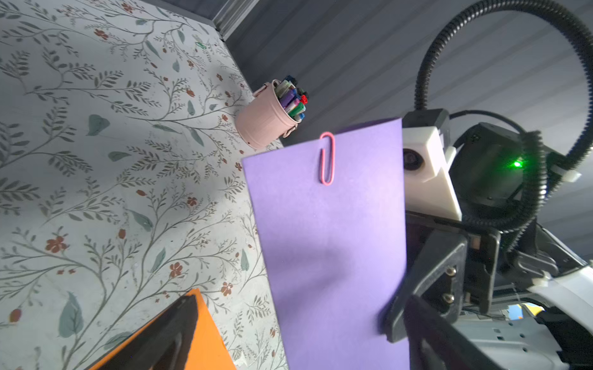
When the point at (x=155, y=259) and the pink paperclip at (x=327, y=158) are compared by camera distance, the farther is the point at (x=155, y=259).
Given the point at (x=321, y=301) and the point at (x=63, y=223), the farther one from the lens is the point at (x=63, y=223).
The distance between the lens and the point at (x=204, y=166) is 35.5 cm.
